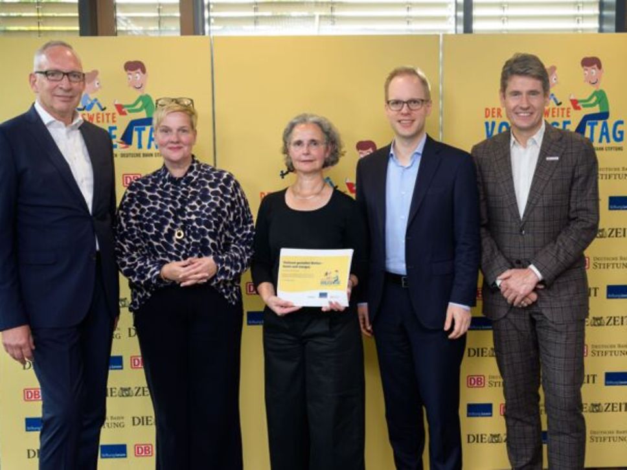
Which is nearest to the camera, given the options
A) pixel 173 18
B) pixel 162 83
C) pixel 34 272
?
pixel 34 272

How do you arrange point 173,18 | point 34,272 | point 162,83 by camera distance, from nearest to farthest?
point 34,272
point 162,83
point 173,18

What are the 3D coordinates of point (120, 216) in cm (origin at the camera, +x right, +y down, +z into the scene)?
(-83, -8, 247)

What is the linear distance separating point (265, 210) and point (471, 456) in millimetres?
1863

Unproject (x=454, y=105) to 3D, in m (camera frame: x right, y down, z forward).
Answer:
(0.76, -0.69, 3.07)

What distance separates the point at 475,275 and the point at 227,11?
2.62 metres

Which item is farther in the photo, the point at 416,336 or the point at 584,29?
the point at 584,29

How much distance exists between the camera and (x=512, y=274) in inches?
95.3

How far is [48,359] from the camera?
2.28 metres

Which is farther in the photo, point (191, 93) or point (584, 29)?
point (584, 29)

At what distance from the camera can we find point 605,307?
3.17 metres

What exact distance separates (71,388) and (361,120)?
1.90m

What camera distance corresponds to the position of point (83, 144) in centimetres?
241

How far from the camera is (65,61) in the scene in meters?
2.28

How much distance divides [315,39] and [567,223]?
157cm

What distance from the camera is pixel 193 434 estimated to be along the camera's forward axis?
8.34 feet

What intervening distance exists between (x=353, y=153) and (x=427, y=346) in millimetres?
1169

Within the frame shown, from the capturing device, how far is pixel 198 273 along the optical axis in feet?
7.63

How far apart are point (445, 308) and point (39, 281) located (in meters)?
1.65

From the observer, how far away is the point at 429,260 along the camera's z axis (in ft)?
7.84

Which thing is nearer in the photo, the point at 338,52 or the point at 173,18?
the point at 338,52

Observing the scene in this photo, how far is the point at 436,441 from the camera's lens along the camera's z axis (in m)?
2.46

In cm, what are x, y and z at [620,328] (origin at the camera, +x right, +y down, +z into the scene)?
(171, 52, 317)
